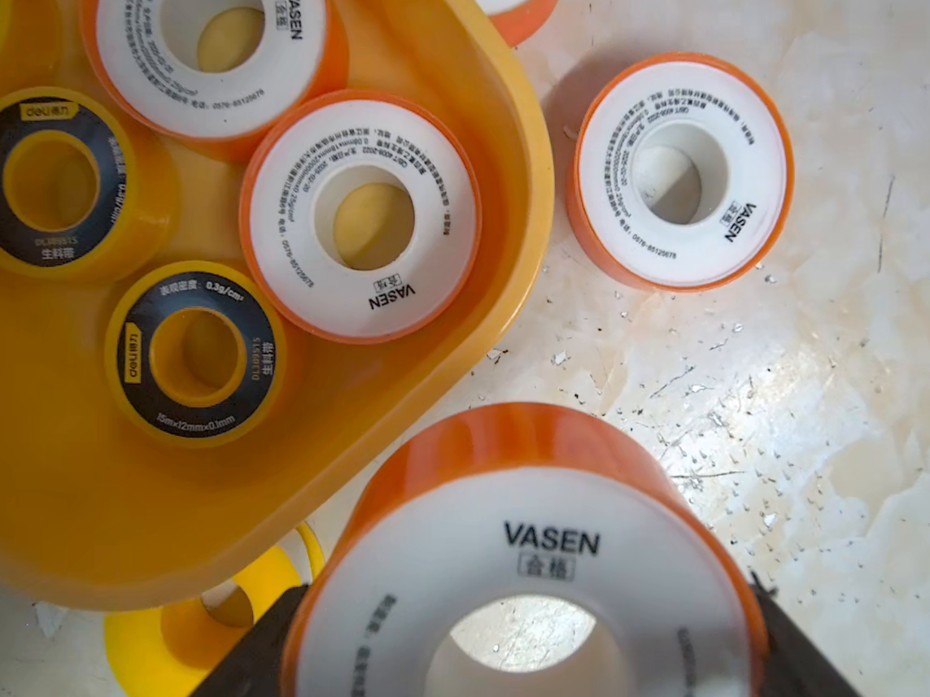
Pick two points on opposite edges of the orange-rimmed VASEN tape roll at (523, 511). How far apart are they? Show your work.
Actual size ≈ 6.1 cm
Edge pixels: (298, 610), (760, 610)
Size in pixels = 760 - 298 = 462 px
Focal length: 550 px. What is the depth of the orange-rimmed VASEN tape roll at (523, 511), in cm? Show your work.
Distance = focal length · actual size / size in pixels = 550 · 6.1 / 462 = 7.3 cm
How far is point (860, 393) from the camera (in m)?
0.20
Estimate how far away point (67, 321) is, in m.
0.17
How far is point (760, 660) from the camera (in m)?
0.08
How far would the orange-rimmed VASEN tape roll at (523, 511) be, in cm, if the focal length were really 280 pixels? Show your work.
Distance = focal length · actual size / size in pixels = 280 · 6.1 / 462 = 3.7 cm
